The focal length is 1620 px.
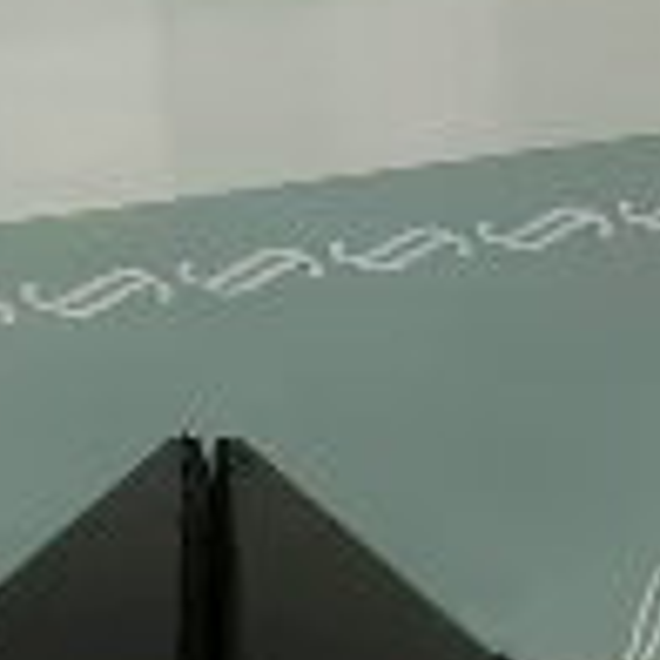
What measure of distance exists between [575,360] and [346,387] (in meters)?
0.057

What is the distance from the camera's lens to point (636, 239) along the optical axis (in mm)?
392

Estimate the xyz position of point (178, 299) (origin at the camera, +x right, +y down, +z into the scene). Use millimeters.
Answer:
(-35, -7, 369)

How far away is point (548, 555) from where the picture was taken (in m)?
0.405

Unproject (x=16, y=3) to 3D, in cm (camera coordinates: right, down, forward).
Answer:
(-6.8, -7.1, 34.5)

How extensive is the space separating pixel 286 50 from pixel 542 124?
0.209 feet

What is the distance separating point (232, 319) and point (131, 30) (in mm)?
70

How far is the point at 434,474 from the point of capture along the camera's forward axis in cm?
39.3

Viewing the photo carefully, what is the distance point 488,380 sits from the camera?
39.1 cm

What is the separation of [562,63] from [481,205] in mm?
38

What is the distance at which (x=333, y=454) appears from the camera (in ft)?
1.267

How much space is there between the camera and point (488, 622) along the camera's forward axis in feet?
1.328

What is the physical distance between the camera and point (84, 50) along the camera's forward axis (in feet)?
1.152

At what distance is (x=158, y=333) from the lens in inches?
14.55

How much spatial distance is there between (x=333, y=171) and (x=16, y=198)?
2.85 inches

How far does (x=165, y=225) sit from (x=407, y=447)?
80mm

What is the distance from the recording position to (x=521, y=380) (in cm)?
39.3

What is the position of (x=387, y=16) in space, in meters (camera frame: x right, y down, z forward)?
(0.013, -0.071, 0.366)
